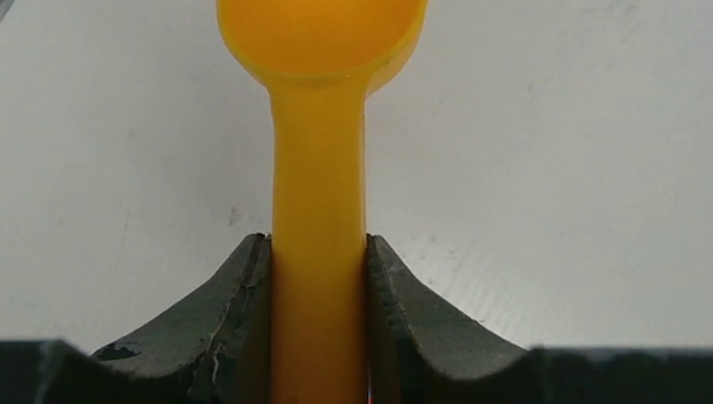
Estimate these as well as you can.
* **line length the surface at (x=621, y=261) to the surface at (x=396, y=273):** 9 in
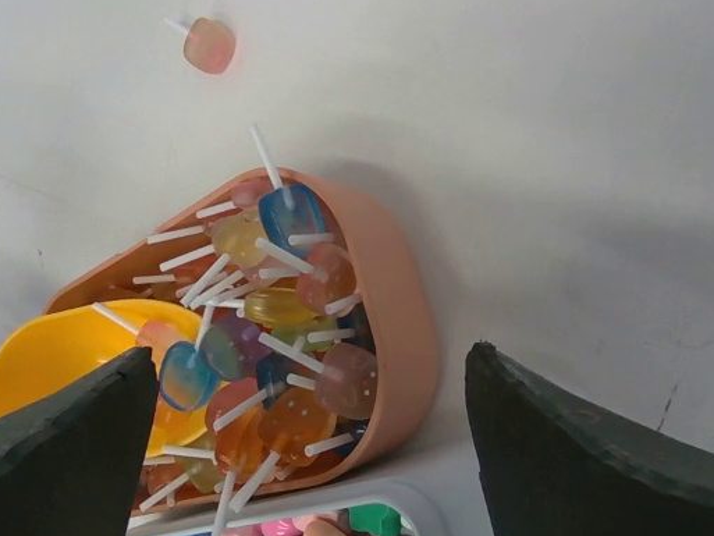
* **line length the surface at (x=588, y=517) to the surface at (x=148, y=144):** 11 in
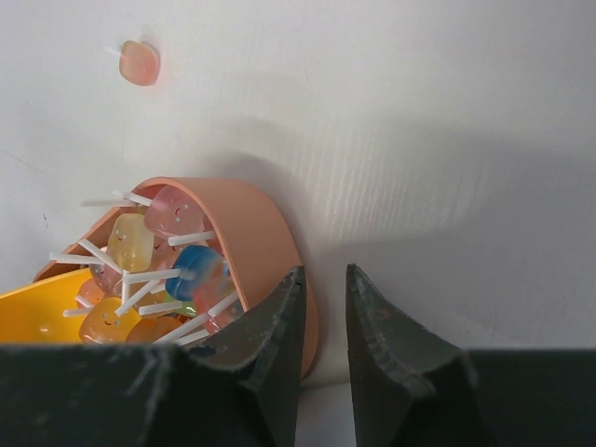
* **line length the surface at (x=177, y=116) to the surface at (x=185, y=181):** 3 in
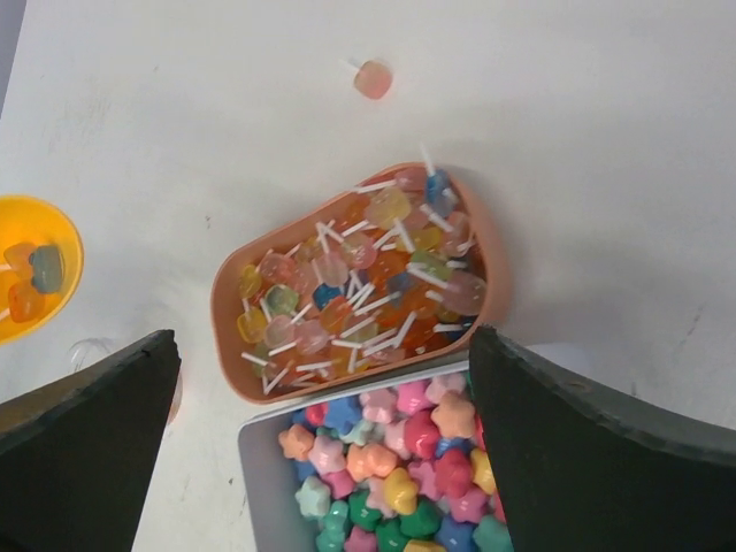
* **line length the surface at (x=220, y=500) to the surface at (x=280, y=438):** 4 in
